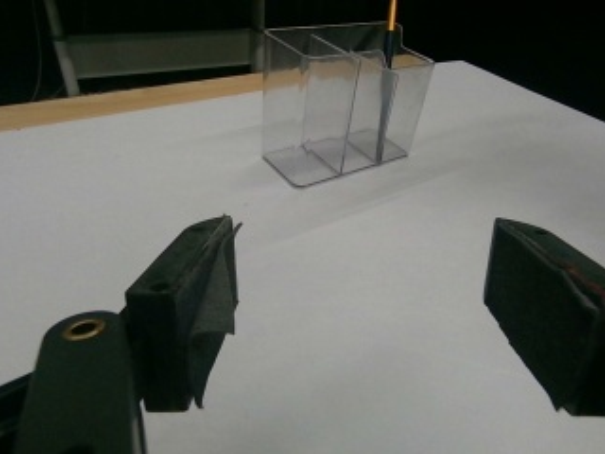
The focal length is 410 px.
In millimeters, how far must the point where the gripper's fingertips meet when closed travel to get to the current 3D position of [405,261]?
166

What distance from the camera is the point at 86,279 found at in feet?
0.771

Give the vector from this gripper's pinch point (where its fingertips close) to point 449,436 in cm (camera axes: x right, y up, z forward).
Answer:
(5.2, -8.7, 7.0)

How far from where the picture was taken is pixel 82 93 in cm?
152.1

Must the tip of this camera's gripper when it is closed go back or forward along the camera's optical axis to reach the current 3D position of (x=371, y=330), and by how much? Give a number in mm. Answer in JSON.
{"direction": "forward", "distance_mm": 111}

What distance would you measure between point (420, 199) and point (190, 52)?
156.0cm

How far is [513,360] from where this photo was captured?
0.709ft

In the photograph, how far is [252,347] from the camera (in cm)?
21.0

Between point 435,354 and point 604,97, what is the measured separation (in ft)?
2.662

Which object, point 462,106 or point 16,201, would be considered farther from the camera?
point 462,106

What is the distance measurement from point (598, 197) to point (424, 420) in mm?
292

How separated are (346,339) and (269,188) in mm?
145

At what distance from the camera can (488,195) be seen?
34.1 cm

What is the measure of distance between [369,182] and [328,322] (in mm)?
150

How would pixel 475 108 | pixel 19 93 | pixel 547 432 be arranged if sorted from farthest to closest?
1. pixel 19 93
2. pixel 475 108
3. pixel 547 432

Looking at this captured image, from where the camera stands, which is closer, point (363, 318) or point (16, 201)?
point (363, 318)

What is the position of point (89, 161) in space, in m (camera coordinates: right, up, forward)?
(-0.164, 0.051, 0.325)

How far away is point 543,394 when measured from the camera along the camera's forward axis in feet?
0.665

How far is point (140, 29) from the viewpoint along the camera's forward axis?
1.502 meters

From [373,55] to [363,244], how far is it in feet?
0.527

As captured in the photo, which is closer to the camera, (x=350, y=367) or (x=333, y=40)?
(x=350, y=367)

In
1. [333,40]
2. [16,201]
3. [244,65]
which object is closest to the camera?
[16,201]

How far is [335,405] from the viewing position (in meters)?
0.190

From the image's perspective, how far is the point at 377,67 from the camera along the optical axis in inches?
11.44

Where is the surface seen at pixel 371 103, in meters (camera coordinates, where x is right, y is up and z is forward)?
(0.053, 0.094, 0.309)

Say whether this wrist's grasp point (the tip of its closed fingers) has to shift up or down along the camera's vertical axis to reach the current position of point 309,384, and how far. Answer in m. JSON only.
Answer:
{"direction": "down", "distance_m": 0.068}

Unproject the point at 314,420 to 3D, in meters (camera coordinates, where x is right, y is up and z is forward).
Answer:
(0.006, -0.087, 0.184)
